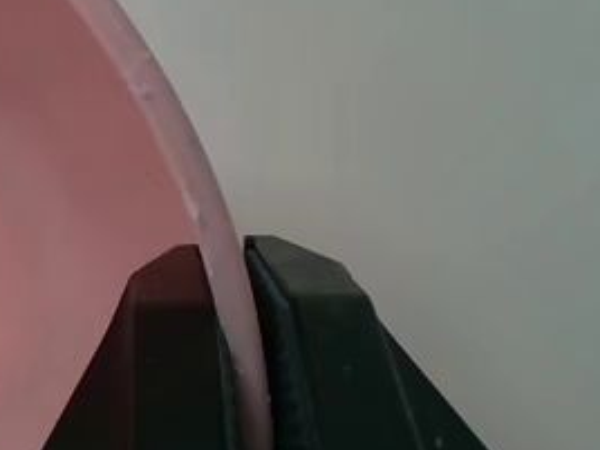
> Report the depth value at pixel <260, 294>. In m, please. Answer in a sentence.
In camera coordinates, pixel <260, 294> has a depth of 0.079 m.
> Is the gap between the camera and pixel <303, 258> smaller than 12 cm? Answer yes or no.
Yes.
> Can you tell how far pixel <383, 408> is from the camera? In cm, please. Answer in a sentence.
Pixel <383, 408> is at a depth of 6.8 cm.
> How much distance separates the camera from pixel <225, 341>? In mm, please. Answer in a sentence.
In this image, the depth of pixel <225, 341> is roughly 72 mm.
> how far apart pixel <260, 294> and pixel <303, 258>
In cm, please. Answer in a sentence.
The distance from pixel <260, 294> to pixel <303, 258> is 0.7 cm.
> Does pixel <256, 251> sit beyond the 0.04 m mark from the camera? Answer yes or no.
Yes.
